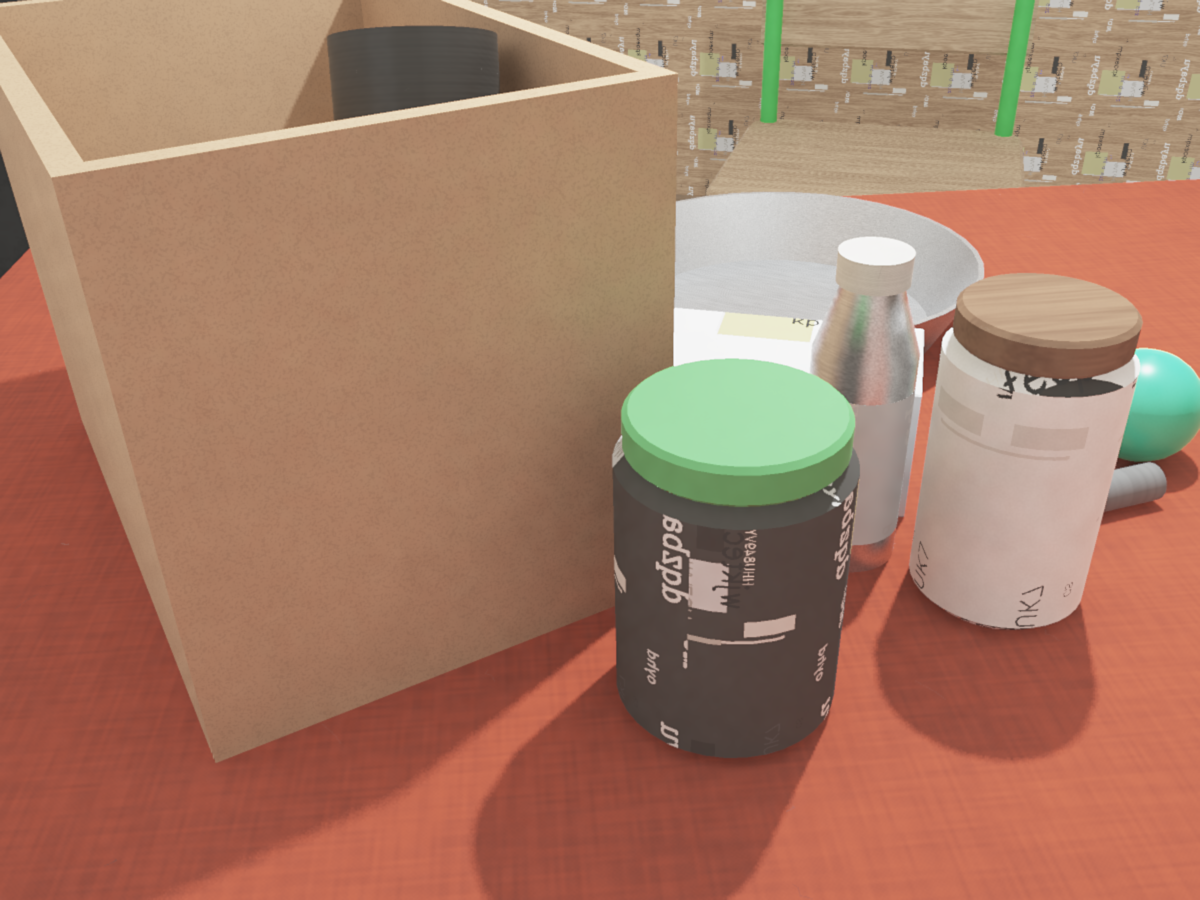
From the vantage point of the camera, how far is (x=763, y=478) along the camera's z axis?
1.136 ft

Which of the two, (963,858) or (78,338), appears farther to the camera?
(78,338)

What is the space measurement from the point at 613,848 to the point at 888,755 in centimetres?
10.8

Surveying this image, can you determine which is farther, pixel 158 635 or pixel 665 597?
pixel 158 635

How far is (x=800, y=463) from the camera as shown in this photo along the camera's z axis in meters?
0.35

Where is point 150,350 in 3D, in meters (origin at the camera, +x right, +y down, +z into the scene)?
(-0.133, -0.030, 0.335)

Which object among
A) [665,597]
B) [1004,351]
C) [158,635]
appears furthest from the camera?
[158,635]

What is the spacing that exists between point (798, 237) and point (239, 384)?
0.53 m

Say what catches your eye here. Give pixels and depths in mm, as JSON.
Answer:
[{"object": "bottle", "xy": [873, 380], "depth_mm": 453}]

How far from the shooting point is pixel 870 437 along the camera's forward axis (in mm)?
467

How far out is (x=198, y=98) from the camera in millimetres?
585

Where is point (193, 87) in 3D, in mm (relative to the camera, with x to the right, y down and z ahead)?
(-209, -187, 581)

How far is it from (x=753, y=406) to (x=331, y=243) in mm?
146

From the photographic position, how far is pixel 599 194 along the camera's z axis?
0.39 meters

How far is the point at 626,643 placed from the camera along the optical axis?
0.41 meters

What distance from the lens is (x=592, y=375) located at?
1.393 feet

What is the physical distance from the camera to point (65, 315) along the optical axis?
0.45 meters

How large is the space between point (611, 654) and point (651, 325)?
13.6 centimetres
